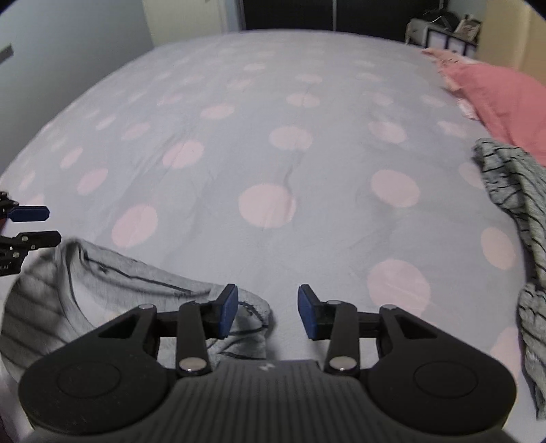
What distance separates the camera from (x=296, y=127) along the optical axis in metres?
0.438

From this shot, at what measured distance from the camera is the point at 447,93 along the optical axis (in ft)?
1.795

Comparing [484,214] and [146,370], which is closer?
[146,370]

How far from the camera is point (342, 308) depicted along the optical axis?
9.1 cm

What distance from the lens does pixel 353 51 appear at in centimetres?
77.2

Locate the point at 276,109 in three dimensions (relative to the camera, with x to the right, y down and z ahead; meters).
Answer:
(0.020, -0.246, 0.489)

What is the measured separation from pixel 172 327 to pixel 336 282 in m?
0.206

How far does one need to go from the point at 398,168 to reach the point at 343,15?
6.487 feet

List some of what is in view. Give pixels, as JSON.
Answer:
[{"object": "pink pillow", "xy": [504, 99]}]

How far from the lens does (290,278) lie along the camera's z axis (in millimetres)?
269

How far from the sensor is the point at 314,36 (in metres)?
0.942

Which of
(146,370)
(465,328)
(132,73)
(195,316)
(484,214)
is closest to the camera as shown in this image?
(146,370)

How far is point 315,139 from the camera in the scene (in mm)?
414

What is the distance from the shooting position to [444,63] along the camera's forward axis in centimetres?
64.5

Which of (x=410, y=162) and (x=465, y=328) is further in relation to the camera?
(x=410, y=162)

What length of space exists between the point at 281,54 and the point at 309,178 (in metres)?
0.676

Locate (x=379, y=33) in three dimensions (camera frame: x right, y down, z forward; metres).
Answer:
(0.899, -1.565, 1.457)

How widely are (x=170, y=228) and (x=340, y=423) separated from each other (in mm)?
315
